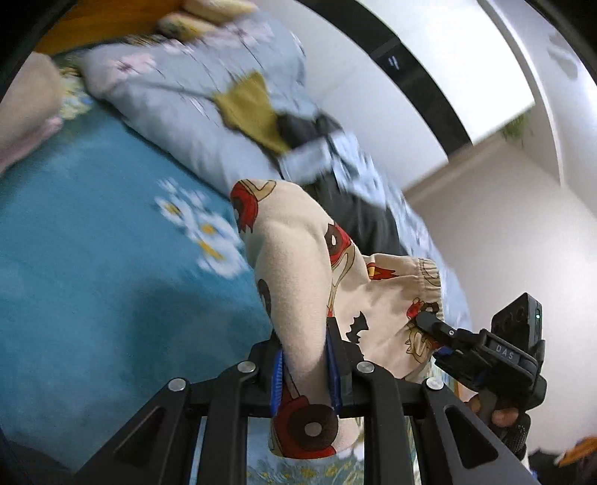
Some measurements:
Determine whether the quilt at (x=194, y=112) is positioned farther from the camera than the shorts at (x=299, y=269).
Yes.
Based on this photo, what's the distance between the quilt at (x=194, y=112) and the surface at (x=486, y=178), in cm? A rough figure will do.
I'd say 347 cm.
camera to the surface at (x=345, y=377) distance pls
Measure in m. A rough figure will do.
About 0.07 m from the camera.
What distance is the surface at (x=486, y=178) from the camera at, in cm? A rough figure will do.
The surface at (x=486, y=178) sits about 224 cm away.
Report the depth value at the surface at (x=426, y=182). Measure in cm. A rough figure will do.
302 cm.
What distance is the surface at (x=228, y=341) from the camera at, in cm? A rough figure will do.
About 27 cm from the camera.
